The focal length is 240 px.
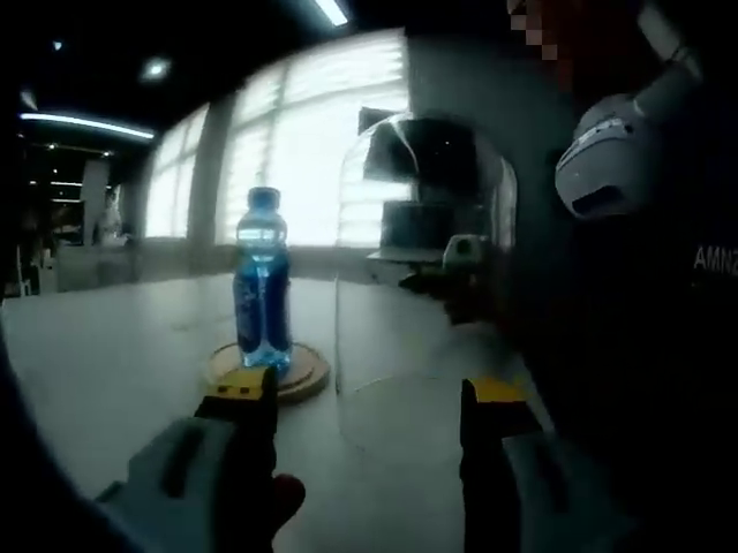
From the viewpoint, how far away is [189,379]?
0.208 meters

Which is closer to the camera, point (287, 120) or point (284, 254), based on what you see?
point (284, 254)

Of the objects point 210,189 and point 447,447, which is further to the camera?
point 210,189

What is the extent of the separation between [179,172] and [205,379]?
131.83 inches

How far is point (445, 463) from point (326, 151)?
5.774 ft

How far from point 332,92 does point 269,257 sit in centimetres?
188.9

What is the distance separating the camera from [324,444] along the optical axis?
0.530 feet

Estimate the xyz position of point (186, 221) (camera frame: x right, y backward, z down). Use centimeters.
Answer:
(-212.9, -210.3, -51.8)

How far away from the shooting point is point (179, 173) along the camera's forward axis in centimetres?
219.4

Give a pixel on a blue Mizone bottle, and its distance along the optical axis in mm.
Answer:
(262, 289), 232 mm

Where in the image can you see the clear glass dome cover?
[424, 272]

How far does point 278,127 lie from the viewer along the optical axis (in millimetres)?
1688

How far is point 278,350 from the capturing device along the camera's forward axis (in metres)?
0.250

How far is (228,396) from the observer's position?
0.073m

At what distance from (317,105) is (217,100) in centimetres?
172.9

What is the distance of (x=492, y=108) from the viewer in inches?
43.39

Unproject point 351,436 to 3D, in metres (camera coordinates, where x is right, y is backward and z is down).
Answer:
(-0.021, -0.175, 0.146)

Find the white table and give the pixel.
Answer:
(127,369)

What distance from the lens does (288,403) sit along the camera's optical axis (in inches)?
8.37

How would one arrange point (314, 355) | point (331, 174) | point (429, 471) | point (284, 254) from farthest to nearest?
point (331, 174), point (314, 355), point (284, 254), point (429, 471)
